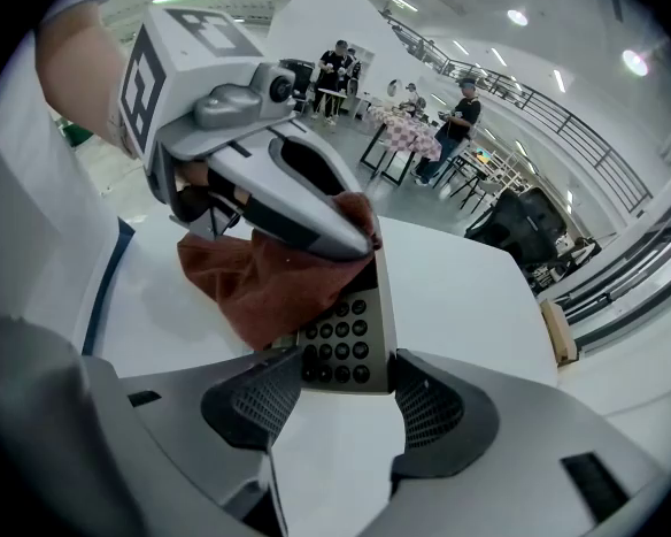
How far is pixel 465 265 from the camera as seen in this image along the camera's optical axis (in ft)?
1.220

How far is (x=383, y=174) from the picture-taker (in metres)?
2.282

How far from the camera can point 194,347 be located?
15.8 centimetres

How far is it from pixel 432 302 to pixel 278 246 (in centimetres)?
27.8

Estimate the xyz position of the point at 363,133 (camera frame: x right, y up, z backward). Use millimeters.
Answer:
(546, 2754, -2976)

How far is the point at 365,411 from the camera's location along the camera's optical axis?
6.69 inches

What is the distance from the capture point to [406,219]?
203.9cm

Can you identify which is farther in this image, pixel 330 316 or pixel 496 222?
pixel 496 222

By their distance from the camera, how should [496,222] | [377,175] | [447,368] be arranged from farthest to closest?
1. [377,175]
2. [496,222]
3. [447,368]

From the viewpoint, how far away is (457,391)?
0.148ft

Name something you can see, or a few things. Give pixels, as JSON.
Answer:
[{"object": "cloth", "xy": [256, 283]}]

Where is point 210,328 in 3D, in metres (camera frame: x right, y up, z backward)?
(-0.145, -0.069, -0.173)

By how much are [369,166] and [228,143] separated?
2627 millimetres

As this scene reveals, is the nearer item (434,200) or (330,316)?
(330,316)

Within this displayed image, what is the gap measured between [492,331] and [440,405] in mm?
395

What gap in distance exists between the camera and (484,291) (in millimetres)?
347

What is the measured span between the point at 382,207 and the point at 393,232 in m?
1.845

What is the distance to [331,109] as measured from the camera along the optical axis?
2641mm
